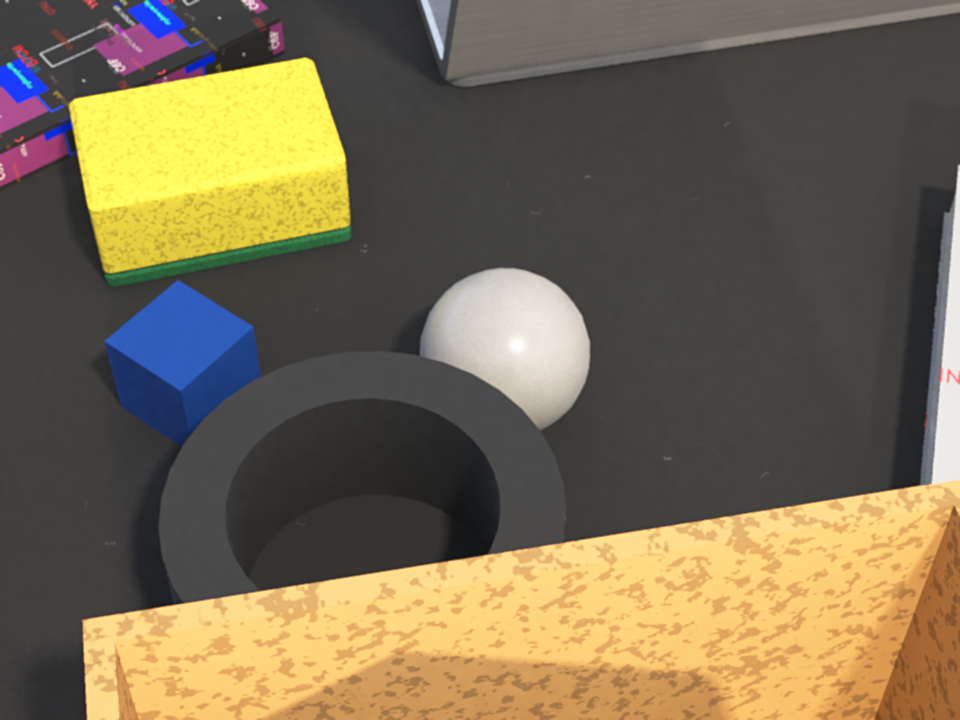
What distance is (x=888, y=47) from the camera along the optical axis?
2.198 feet

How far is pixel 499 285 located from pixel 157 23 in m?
0.216

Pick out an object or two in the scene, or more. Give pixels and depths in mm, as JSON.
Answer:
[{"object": "sponge", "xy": [211, 171], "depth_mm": 566}, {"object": "ball", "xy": [513, 339], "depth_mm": 506}]

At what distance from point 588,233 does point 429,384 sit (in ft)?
0.427

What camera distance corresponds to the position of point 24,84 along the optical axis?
2.064 feet

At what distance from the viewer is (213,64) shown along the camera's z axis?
2.118 ft

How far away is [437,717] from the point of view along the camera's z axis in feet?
1.350

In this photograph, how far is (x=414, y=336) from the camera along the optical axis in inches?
22.54

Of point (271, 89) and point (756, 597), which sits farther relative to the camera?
point (271, 89)

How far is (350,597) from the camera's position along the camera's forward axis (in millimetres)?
366

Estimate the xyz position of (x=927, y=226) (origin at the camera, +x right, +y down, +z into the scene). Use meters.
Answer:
(0.160, -0.048, 0.606)

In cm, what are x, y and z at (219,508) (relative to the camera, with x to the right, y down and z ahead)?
(-7.2, 4.1, 46.8)

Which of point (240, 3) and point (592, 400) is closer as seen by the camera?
point (592, 400)

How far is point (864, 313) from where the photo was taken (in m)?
0.580

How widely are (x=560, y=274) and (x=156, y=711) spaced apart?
10.03 inches

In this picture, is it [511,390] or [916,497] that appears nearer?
[916,497]

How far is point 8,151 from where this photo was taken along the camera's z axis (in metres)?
0.608

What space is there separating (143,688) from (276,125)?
256mm
